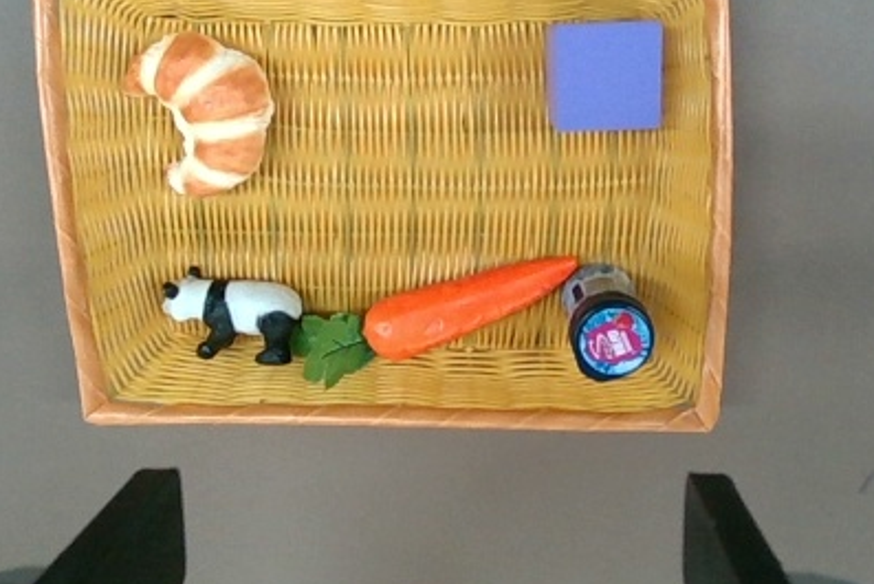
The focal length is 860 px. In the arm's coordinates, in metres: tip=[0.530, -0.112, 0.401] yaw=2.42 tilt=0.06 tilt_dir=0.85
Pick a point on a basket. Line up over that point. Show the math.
Basket: at (419, 168)
Where the gripper would land: (471, 207)
Offset right in the image: about -0.032 m
Offset up in the image: about 0.026 m
Image right, in the arm's axes = (cos(yaw), sin(yaw)) = (cos(2.42), sin(2.42)) = (-0.751, 0.661)
Image up, in the arm's axes = (-sin(yaw), cos(yaw)) = (-0.661, -0.751)
Move = offset right * image right + offset up * image up = -0.032 * (-0.751, 0.661) + 0.026 * (-0.661, -0.751) = (0.007, -0.041) m
Target = tip + move = (0.530, -0.112) + (0.007, -0.041) = (0.537, -0.153) m
Distance to move = sqrt(0.007^2 + (-0.041)^2) = 0.042 m
Lined up already (within 0.02 m)? 0.042 >= 0.02, so no
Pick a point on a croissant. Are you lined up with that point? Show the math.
Croissant: at (212, 91)
Where the gripper would land: (471, 207)
Offset right in the image: about -0.149 m
Offset up in the image: about 0.080 m
Image right, in the arm's axes = (cos(yaw), sin(yaw)) = (cos(2.42), sin(2.42)) = (-0.751, 0.661)
Image up, in the arm's axes = (-sin(yaw), cos(yaw)) = (-0.661, -0.751)
Move = offset right * image right + offset up * image up = -0.149 * (-0.751, 0.661) + 0.080 * (-0.661, -0.751) = (0.059, -0.159) m
Target = tip + move = (0.530, -0.112) + (0.059, -0.159) = (0.589, -0.271) m
Distance to move = sqrt(0.059^2 + (-0.159)^2) = 0.170 m
Lined up (within 0.02 m)? 0.170 >= 0.02, so no
